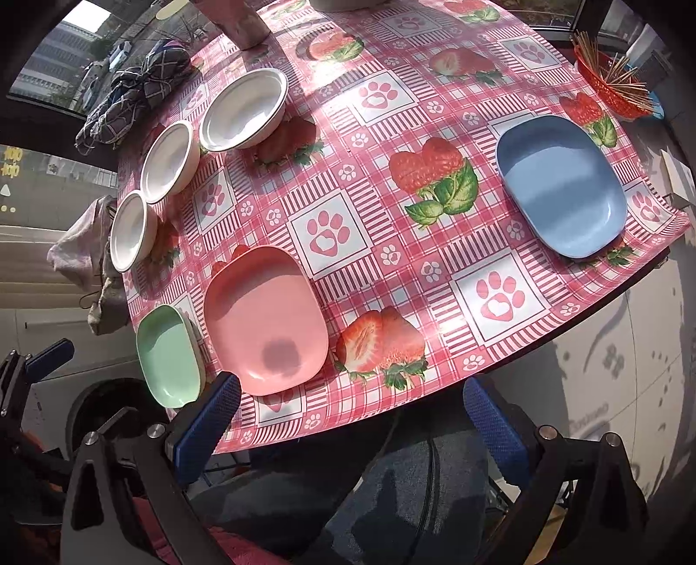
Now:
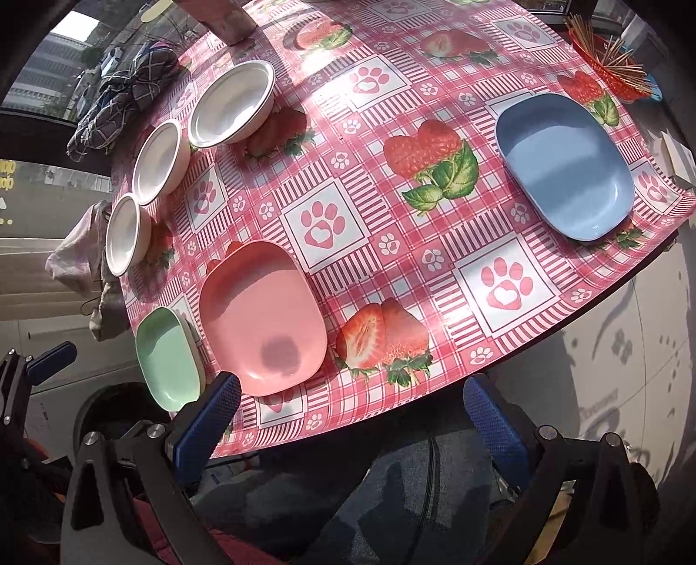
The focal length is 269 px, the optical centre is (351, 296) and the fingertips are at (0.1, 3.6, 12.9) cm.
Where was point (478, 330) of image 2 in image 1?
[471, 339]
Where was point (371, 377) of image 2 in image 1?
[368, 380]
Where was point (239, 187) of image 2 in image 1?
[247, 192]
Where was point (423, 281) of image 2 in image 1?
[421, 291]
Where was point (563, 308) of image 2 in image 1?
[553, 320]
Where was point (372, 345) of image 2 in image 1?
[371, 350]
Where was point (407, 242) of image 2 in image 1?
[407, 254]
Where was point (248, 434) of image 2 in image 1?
[246, 432]
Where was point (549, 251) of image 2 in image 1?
[542, 267]
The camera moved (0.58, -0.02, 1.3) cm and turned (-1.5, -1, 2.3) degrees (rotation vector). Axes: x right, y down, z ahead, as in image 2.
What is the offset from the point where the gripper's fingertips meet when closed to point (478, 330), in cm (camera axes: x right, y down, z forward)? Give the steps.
Match in image 1: (471, 339)
Lens distortion: small
With the camera's turn undone = (471, 339) rotated by (1.5, 1, -2.3) degrees = (478, 327)
Shift in y = 327 - 330 = -3 px, too small to triangulate
Estimated depth ≈ 18.9 cm
Right of the camera ≈ 9.8 cm
Down from the camera ≈ 2.6 cm
Offset = (right, down, depth) - fingertips = (9.8, 2.6, 18.9) - (0.1, 3.6, 12.9) = (9.7, -1.0, 6.0) cm
Would the fingertips close on that exact spot? no
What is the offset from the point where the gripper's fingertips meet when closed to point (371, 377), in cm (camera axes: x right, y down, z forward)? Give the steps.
Match in image 1: (368, 380)
Lens distortion: small
With the camera's turn undone = (368, 380) rotated by (1.5, 1, -2.3) degrees = (376, 372)
Shift in x = 376 - 371 = 5 px, too small to triangulate
Estimated depth ≈ 22.0 cm
Right of the camera ≈ 1.7 cm
Down from the camera ≈ 6.8 cm
Offset = (right, down, depth) - fingertips = (1.7, 6.8, 22.0) - (0.1, 3.6, 12.9) = (1.6, 3.2, 9.1) cm
Would the fingertips close on that exact spot? no
